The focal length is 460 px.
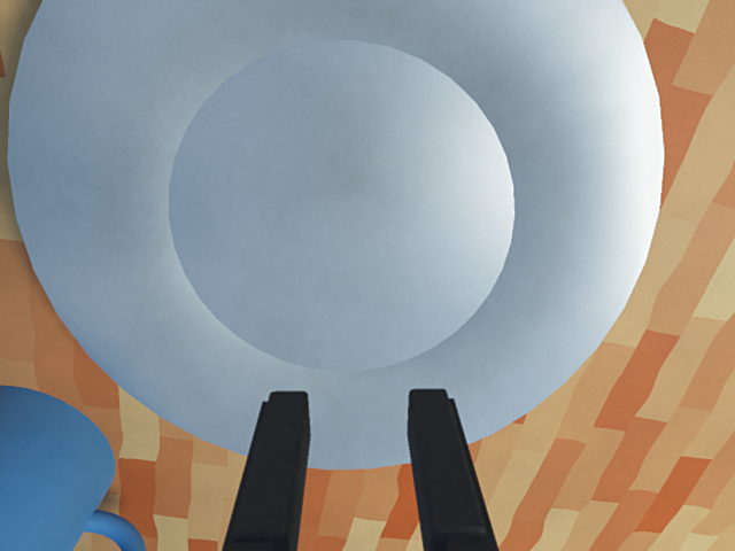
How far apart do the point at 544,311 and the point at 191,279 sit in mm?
149

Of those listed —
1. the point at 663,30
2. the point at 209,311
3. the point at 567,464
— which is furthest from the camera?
the point at 567,464

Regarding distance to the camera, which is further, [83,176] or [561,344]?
[561,344]

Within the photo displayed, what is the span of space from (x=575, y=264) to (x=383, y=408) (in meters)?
0.106

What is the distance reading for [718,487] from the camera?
0.848 ft

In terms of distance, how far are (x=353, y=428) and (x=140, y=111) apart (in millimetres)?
159

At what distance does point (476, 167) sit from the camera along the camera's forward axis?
17.6 centimetres

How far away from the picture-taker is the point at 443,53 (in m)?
0.157

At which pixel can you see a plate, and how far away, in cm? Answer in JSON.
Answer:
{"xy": [335, 202], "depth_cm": 18.0}

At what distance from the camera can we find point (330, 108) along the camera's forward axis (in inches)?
6.52

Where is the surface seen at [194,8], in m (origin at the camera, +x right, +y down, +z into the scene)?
(-0.055, -0.085, 0.146)

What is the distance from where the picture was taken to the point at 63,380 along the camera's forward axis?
218mm

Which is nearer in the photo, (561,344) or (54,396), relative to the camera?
(561,344)

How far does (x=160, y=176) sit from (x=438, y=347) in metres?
0.135

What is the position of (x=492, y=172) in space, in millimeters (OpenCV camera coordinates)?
(48, -39, 177)

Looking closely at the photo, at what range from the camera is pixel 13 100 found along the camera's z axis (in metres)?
0.152

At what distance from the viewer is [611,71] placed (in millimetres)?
154

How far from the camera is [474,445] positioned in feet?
0.791
